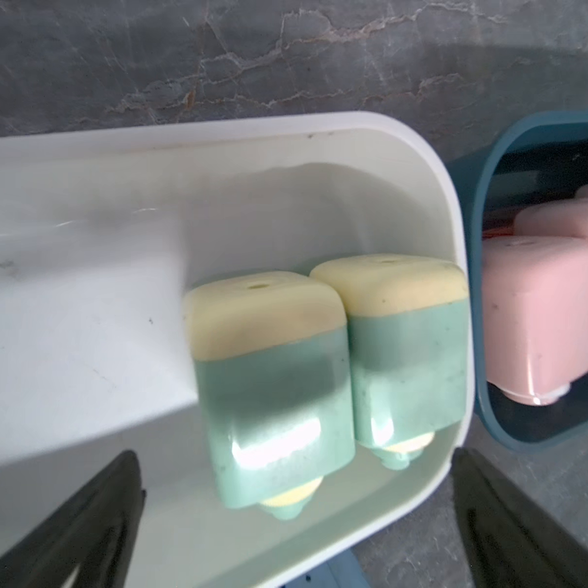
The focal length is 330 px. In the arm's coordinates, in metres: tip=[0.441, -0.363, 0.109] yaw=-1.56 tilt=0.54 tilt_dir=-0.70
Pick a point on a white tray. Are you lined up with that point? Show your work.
White tray: at (11, 260)
Going straight down, the gripper lands at: (277, 447)
Error right in the picture ≈ -0.094 m
Error up in the picture ≈ 0.058 m
Picture right, in the arm's axes = (cos(yaw), sin(yaw)) = (cos(-1.56), sin(-1.56)) = (0.011, -1.000)
Picture up, in the arm's axes = (-sin(yaw), cos(yaw)) = (1.000, 0.011)
Move = error right × picture right + error up × picture up = -0.094 × (0.011, -1.000) + 0.058 × (1.000, 0.011) = (0.057, 0.095) m
Goal = tip + move = (0.441, -0.363) + (0.057, 0.095) = (0.498, -0.268) m
Distance to move = √(0.057² + 0.095²) = 0.111 m
Lined up (within 0.02 m)? 0.111 ≥ 0.02, so no
